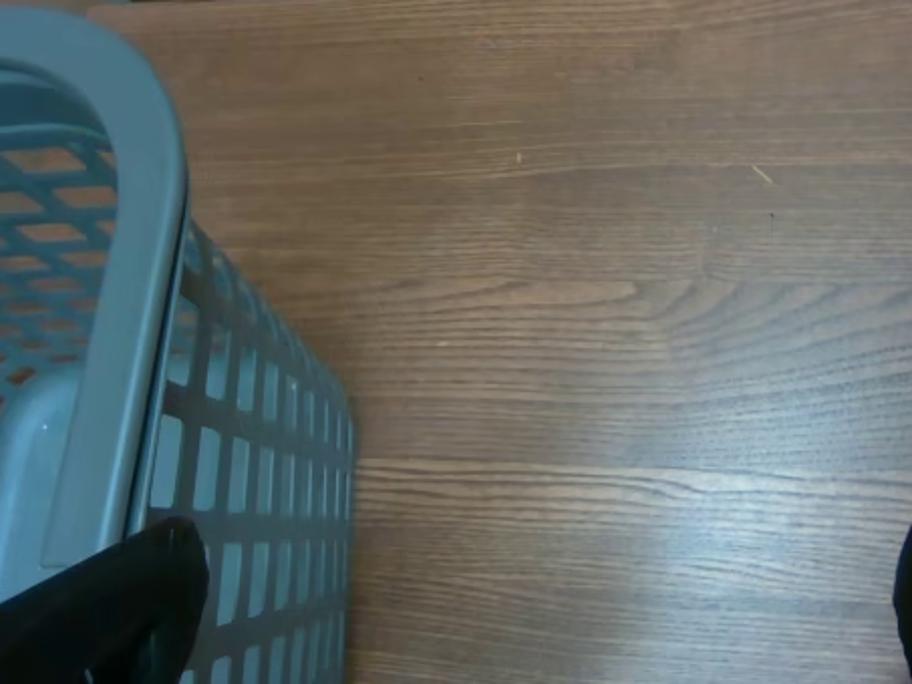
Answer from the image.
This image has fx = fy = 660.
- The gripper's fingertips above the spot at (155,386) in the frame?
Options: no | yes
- no
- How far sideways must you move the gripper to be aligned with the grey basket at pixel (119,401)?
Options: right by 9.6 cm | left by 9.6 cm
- left by 9.6 cm
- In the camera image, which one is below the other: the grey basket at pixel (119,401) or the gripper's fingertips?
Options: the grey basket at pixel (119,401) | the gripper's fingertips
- the gripper's fingertips
